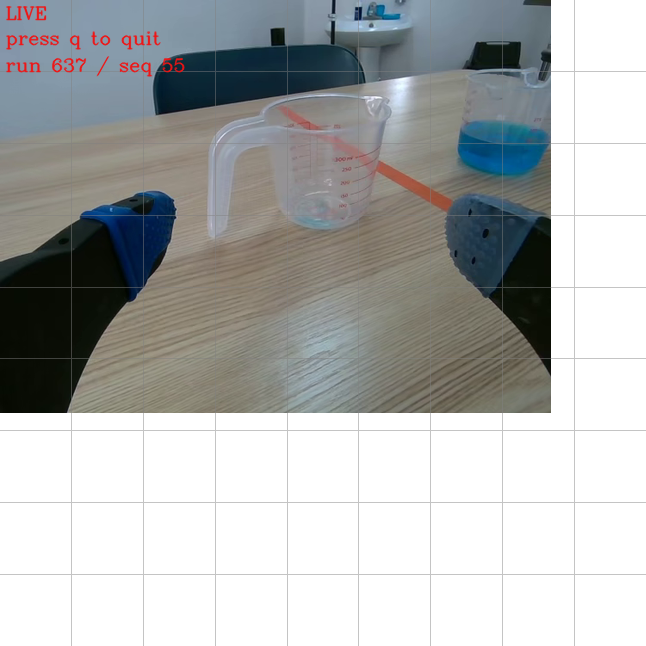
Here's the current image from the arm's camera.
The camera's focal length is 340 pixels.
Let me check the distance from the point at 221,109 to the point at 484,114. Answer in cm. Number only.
40.2
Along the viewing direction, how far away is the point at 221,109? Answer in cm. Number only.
57.9
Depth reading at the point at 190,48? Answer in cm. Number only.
155.5
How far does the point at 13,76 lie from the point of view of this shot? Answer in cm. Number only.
112.8
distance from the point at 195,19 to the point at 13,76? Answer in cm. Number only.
77.4
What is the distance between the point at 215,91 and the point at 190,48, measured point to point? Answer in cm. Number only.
106.8
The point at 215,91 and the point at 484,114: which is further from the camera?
point at 215,91
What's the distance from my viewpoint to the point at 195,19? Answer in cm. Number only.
152.4
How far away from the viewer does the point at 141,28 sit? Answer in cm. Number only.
136.1
